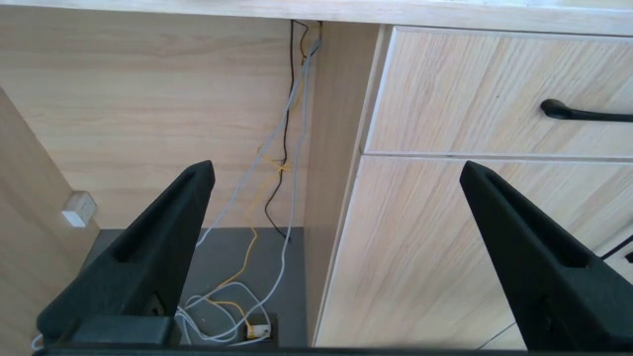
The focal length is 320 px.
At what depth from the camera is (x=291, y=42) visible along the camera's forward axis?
755 mm

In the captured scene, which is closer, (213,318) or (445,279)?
(445,279)

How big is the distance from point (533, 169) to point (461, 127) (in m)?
0.108

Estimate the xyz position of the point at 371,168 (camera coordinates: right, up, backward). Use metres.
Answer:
(0.055, 0.018, -0.324)

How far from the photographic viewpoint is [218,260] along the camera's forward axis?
3.868ft

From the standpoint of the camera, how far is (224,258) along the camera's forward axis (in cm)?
118.2

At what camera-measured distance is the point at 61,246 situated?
1.036 m

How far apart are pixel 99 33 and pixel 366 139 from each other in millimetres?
752

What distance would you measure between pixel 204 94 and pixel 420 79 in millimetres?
723

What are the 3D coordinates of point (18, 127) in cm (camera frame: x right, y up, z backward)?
(-76.7, 15.9, -86.7)

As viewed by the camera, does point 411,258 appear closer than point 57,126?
Yes

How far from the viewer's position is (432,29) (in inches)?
8.75

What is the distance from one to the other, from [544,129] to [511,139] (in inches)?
1.05

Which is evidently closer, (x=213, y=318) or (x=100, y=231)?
(x=213, y=318)

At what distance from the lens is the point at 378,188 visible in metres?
0.346

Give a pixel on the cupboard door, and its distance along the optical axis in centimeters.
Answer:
(446, 246), 44.1 centimeters

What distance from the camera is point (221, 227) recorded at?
4.125 ft

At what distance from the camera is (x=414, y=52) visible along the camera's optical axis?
0.776 feet
